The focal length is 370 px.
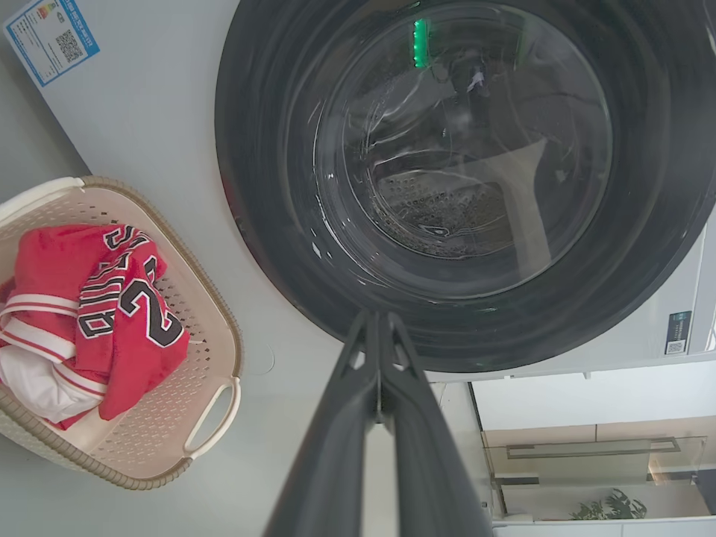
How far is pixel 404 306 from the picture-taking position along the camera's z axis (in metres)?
0.41

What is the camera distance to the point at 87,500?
1.408ft

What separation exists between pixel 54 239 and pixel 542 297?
0.44 meters

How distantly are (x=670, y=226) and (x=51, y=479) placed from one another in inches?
25.45

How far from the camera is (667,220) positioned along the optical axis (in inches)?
10.90

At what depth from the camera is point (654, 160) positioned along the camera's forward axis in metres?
0.27

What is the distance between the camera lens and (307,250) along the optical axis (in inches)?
15.83

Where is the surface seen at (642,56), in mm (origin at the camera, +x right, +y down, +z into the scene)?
(202, -151, 237)

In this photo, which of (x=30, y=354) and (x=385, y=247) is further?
(x=385, y=247)

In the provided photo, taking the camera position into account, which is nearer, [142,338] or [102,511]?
[142,338]

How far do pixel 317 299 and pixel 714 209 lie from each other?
1.227ft

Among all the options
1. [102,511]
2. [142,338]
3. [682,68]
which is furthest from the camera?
[102,511]

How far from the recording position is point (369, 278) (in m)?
0.42

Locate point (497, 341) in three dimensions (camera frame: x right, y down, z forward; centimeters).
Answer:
(14.2, 7.5, 36.6)

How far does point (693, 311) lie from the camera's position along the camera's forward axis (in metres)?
0.33

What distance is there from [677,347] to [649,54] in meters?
0.29

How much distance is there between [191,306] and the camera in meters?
0.41
